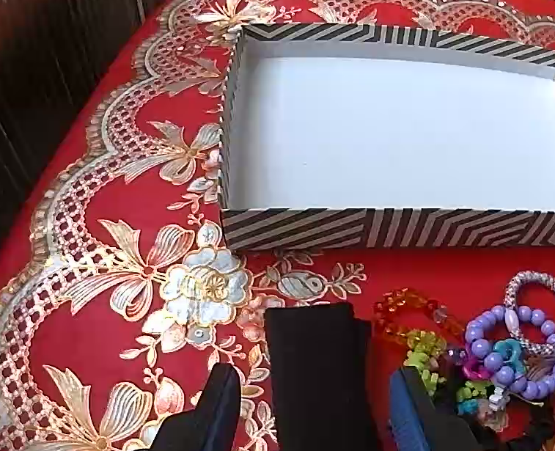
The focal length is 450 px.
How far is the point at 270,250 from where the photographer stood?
0.265 meters

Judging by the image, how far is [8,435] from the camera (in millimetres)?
195

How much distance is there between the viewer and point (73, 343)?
23.0 cm

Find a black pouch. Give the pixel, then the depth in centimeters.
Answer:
(332,425), 17.2 centimeters

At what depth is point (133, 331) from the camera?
23.4 cm

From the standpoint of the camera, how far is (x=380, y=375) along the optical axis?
0.212 m

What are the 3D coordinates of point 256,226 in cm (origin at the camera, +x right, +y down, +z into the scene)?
(-1.1, 0.0, 24.1)

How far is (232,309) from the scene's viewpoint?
9.49 inches

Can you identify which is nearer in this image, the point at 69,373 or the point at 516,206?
the point at 69,373

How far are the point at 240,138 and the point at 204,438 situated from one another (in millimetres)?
257

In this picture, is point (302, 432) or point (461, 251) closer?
point (302, 432)

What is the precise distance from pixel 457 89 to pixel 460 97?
1.5 centimetres

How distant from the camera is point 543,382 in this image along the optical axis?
18.7 centimetres

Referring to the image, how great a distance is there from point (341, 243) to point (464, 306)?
7.9 centimetres

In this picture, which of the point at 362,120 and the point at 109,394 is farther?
the point at 362,120

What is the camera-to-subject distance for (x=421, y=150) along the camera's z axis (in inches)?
12.47

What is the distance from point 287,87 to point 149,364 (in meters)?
0.248

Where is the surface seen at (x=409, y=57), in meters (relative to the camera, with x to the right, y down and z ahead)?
(0.121, -0.161, 0.395)
